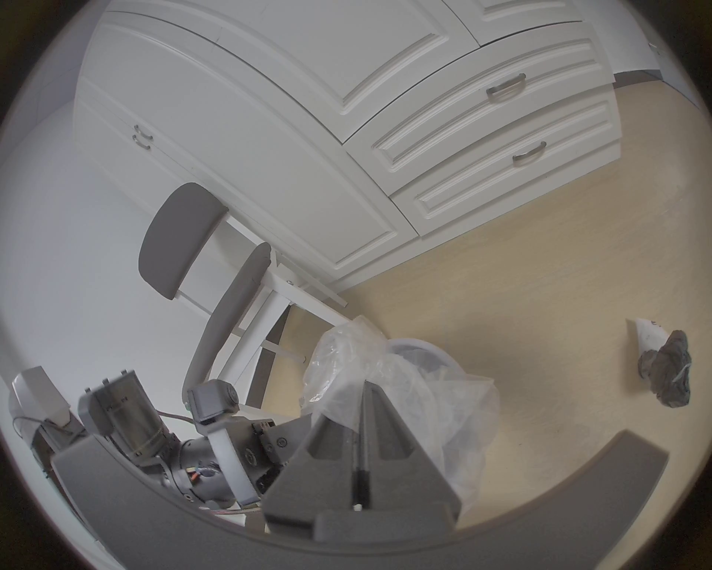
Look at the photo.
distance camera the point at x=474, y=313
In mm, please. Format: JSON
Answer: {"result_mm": 429}
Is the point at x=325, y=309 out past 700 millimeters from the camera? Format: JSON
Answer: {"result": false}
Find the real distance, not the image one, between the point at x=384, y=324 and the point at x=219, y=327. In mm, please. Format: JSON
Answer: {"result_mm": 481}
